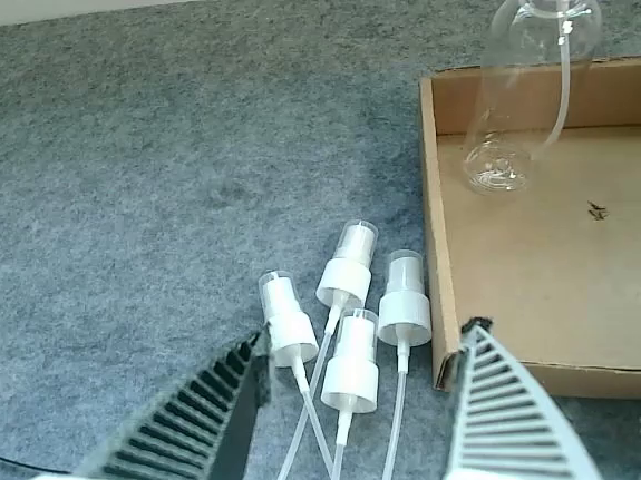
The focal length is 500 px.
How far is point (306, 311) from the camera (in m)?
0.243
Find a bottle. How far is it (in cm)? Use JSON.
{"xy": [515, 123], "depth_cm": 23.8}
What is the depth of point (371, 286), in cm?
24.4
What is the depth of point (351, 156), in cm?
29.0
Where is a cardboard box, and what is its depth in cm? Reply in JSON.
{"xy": [525, 261], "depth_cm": 23.7}
